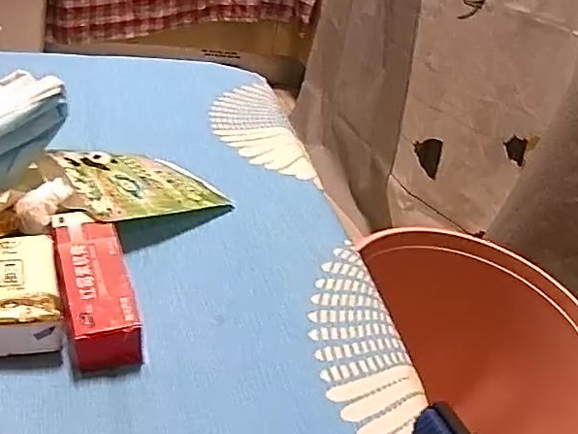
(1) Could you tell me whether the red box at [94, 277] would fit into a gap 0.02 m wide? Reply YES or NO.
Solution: NO
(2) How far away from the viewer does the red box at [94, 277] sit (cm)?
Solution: ~30.4 cm
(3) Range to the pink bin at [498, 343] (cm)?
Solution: ~51.4 cm
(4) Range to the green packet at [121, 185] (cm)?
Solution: ~37.5 cm
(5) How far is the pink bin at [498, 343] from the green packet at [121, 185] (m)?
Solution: ~0.384 m
